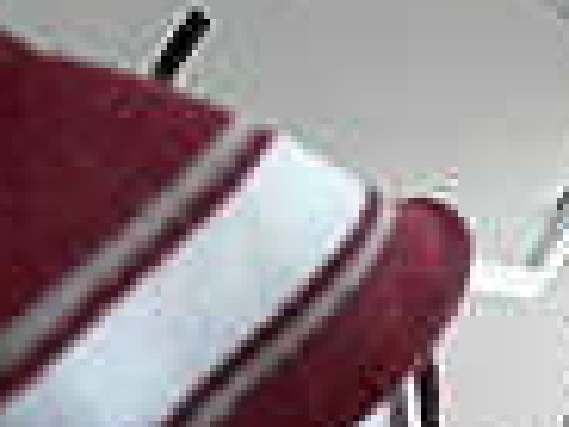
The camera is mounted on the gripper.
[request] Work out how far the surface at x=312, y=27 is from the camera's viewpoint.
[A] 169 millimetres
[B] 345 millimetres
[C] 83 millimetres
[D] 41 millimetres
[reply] B
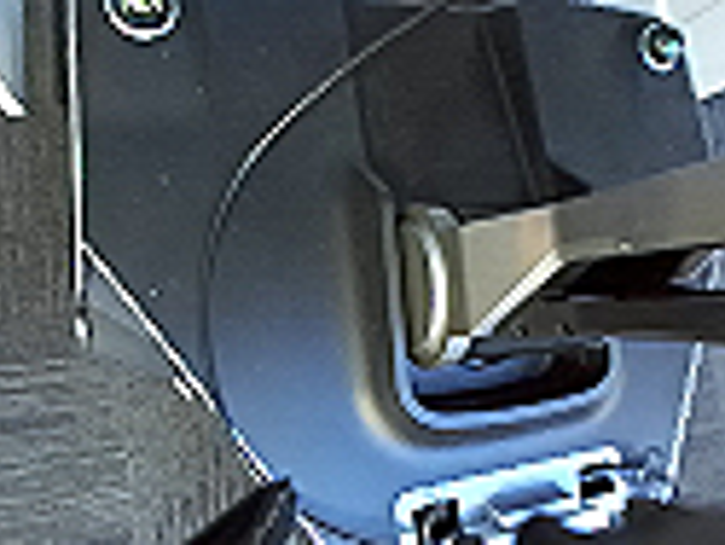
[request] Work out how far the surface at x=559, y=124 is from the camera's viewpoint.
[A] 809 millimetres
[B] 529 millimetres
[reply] B
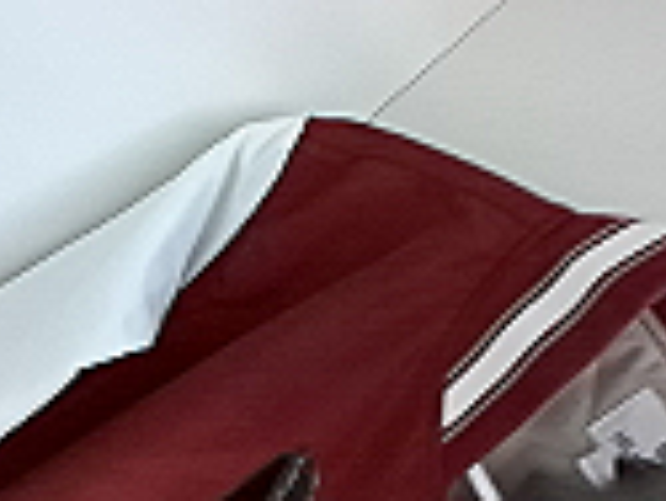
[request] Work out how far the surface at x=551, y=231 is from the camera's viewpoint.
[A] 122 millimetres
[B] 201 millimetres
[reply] B
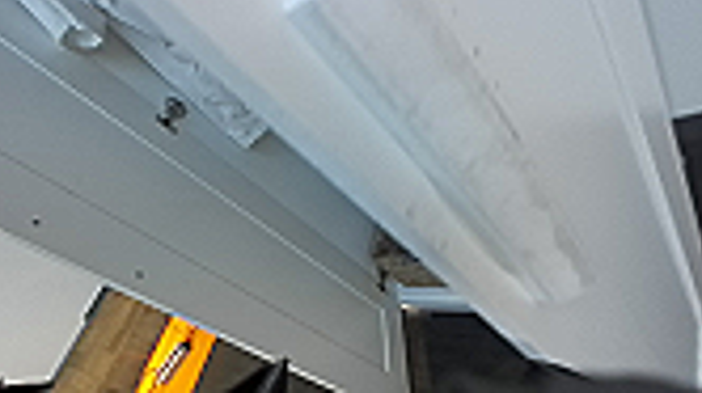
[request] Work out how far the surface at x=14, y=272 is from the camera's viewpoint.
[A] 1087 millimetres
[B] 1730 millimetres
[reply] B
